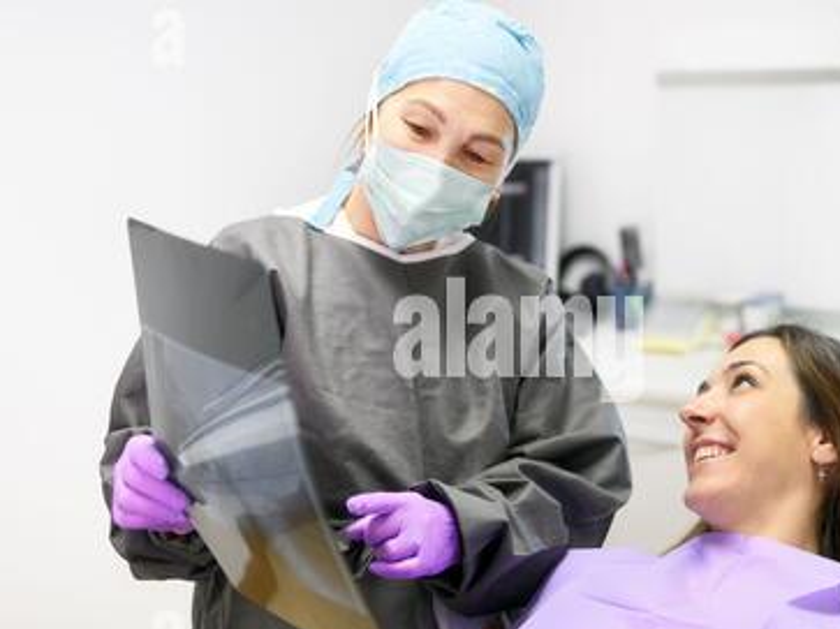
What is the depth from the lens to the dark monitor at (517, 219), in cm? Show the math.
Opposite edges: (550, 158), (550, 278)
Real span across the view ≈ 33.4 cm
Span in pixels = 278 - 158 = 120 px
Focal length ≈ 1080 px
Distance = focal length · real span / span in pixels = 1080 · 33.4 / 120 = 300.6 cm
